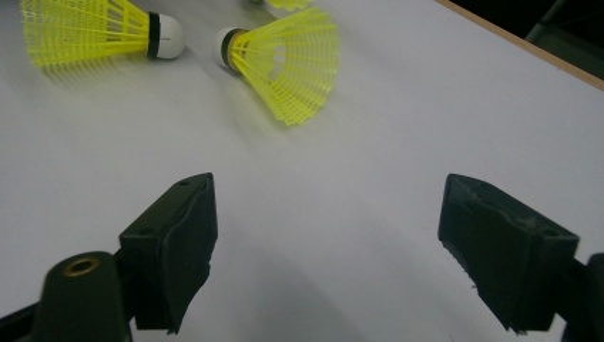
Please report the distance between the lens and the spot at pixel (53, 96). Around 17.0 cm.
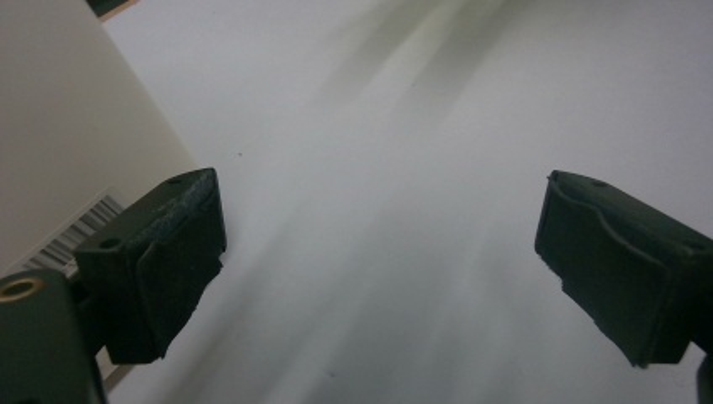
Please report the distance between the lens and the spot at pixel (676, 179). Around 13.9 cm.
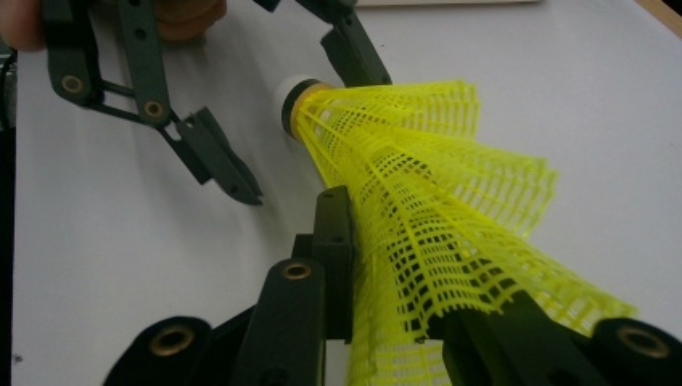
Please report the distance between the lens and the spot at pixel (179, 100). Around 18.5 cm.
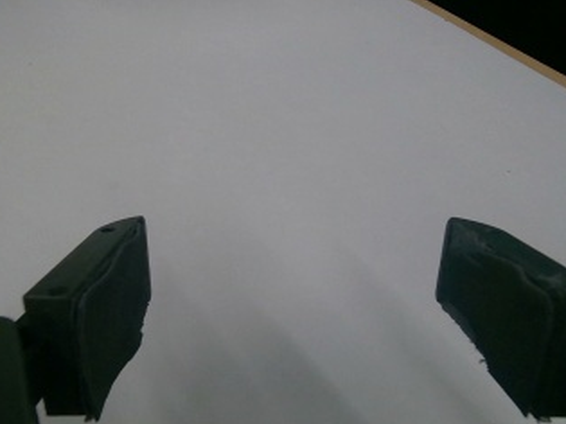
Please report the distance between the lens and the spot at pixel (363, 273). Around 15.5 cm.
